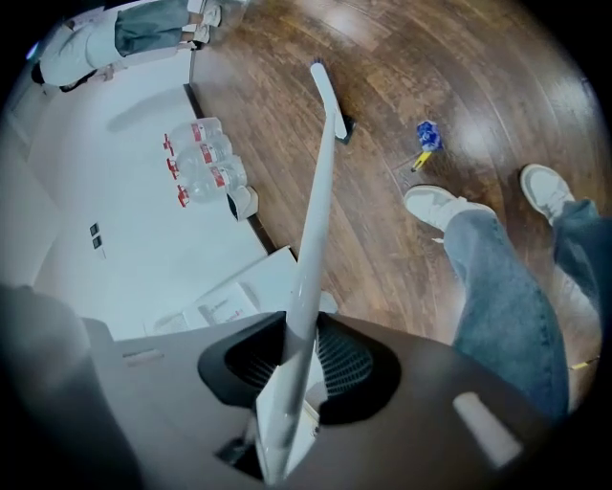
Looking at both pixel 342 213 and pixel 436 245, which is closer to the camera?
pixel 436 245

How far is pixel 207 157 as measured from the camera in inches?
35.81

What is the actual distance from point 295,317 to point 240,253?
3.813 ft

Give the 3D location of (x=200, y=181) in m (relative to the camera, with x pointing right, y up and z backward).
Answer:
(-0.734, 0.431, -0.869)

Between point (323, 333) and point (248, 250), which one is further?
point (248, 250)

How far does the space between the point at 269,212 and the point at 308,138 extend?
0.65 meters

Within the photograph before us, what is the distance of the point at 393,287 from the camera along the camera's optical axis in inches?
21.95

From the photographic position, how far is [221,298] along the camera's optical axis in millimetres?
798

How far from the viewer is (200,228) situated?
1.00 metres

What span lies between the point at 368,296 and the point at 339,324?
0.75m

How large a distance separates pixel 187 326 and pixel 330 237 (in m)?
1.06

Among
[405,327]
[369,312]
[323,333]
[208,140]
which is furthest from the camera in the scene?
[208,140]

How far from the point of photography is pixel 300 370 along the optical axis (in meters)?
0.07

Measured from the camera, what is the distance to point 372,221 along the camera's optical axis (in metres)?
0.50

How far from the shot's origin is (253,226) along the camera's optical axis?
123.6 centimetres

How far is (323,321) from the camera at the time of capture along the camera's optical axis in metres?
0.09

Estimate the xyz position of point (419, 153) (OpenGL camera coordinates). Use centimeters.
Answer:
(30.8, 23.1, -28.3)
